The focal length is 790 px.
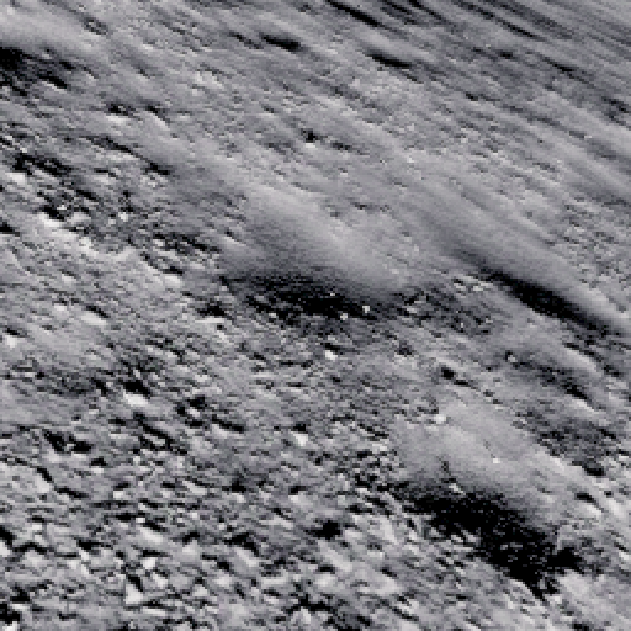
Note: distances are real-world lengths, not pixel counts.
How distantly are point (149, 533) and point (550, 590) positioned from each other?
1.47 m

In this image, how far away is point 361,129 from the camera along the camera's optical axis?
539 centimetres

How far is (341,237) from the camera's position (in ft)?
13.7

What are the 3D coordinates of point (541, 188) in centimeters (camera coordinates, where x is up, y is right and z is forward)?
(102, 172, 617)

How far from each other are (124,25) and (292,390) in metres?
2.97

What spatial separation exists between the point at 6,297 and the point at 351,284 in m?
1.69

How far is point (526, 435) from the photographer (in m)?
3.70

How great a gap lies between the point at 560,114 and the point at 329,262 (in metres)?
5.22

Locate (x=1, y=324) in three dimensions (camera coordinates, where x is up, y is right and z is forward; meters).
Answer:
(-0.01, -1.07, 2.67)

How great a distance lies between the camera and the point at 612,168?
295 inches

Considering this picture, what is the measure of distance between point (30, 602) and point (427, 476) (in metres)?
1.55

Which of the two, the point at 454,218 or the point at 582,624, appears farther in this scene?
the point at 454,218

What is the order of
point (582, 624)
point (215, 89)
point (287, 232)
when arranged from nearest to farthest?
point (582, 624), point (287, 232), point (215, 89)

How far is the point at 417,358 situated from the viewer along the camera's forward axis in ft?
12.2

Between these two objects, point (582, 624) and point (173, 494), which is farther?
point (582, 624)

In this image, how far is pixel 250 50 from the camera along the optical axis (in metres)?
5.53

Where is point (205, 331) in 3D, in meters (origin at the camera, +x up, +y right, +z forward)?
(-0.04, -0.44, 3.15)

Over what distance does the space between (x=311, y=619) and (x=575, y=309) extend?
9.61ft

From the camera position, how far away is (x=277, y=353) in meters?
3.27

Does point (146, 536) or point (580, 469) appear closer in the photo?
point (146, 536)

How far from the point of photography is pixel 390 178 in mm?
5009

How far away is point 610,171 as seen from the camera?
738 cm

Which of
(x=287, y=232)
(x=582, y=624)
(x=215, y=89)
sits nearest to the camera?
(x=582, y=624)
